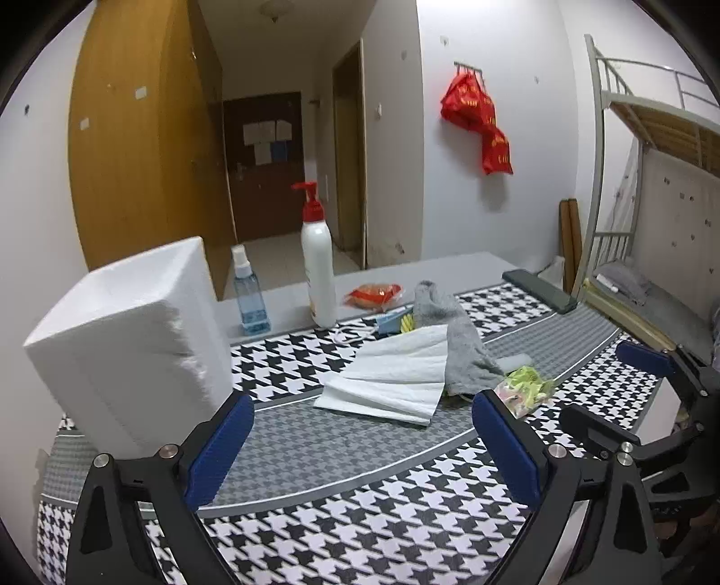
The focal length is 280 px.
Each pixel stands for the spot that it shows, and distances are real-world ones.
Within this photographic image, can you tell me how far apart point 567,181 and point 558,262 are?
705 millimetres

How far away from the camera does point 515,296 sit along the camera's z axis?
0.46m

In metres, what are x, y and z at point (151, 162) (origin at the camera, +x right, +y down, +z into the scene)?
(-0.969, -0.693, 0.852)

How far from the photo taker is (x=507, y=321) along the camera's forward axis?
1.284 ft

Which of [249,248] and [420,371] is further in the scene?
[249,248]

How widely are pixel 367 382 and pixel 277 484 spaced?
13.9 centimetres

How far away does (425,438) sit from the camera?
0.23m

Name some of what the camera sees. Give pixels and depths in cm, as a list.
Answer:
- white foam box (131, 342): 14.3 cm
- folded white paper towel (396, 374): 27.8 cm
- blue spray bottle (248, 293): 35.9 cm
- white pump bottle (317, 261): 34.1 cm
- red packet (374, 295): 42.9 cm
- grey sock (455, 342): 29.8 cm

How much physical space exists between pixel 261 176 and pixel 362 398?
12.272 feet

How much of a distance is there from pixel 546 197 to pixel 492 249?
69.5 centimetres

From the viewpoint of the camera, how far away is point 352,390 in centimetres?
27.3

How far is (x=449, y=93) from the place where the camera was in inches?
39.55

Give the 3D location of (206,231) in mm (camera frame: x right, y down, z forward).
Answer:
(-1203, -634, 1838)

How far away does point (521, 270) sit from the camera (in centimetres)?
53.2

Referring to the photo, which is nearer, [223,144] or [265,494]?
[265,494]

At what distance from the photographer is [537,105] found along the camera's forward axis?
1205 mm

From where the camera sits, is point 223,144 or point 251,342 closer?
point 251,342

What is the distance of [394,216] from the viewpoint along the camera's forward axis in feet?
5.51
